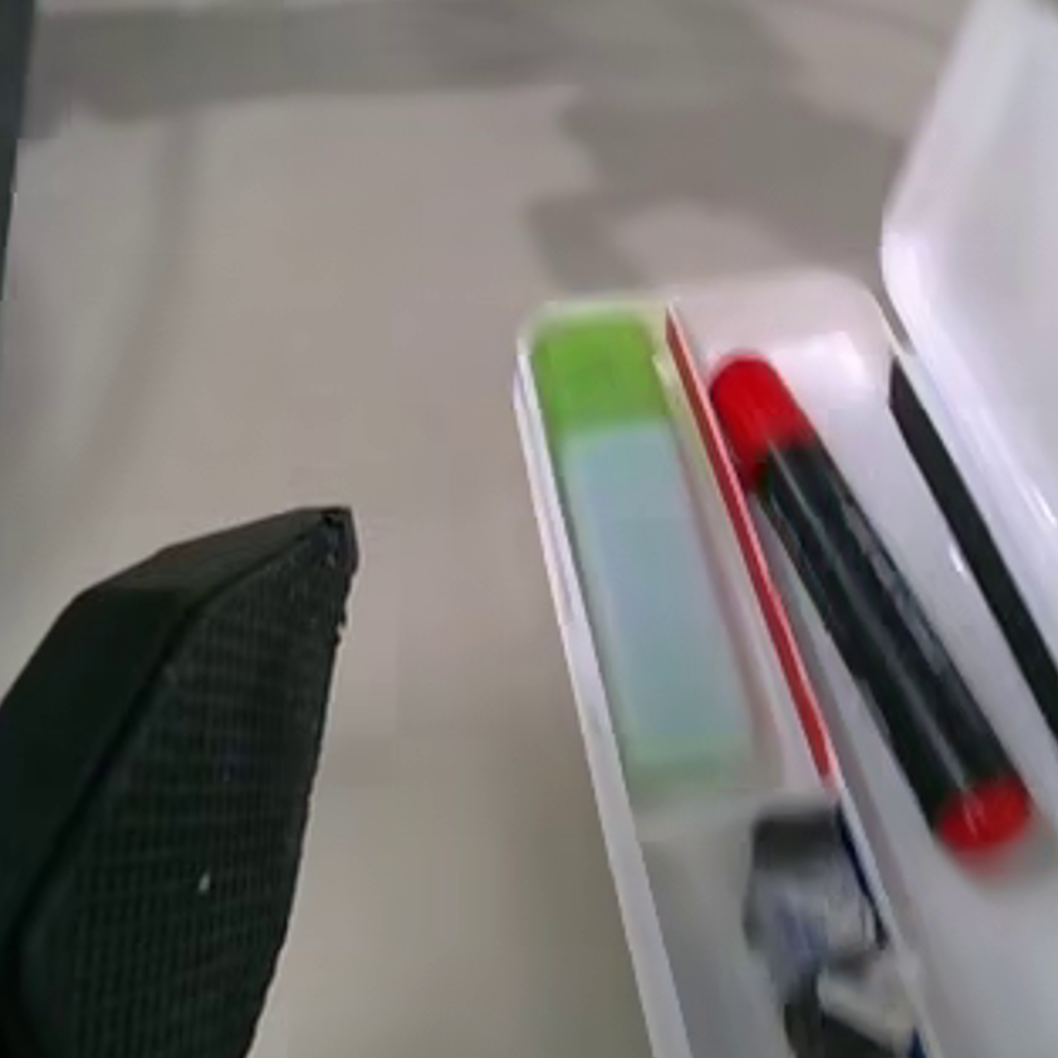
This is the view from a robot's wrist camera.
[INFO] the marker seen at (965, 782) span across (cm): 1.7
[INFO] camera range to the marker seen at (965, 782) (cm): 22.6
